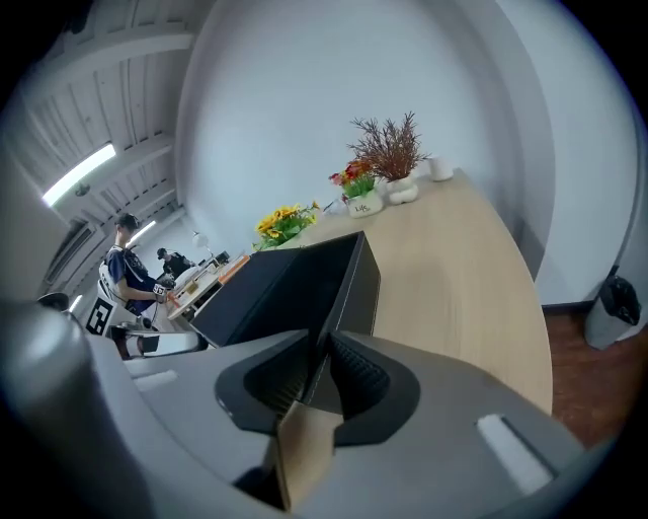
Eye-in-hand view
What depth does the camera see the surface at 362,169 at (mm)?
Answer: Approx. 432 mm.
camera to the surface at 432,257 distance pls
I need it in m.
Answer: Approx. 0.223 m.
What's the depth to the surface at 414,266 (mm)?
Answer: Approx. 231 mm.
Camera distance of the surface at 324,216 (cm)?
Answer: Approx. 75.1 cm.
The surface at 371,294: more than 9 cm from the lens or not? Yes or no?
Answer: Yes.
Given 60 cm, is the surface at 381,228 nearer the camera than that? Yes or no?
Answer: Yes.
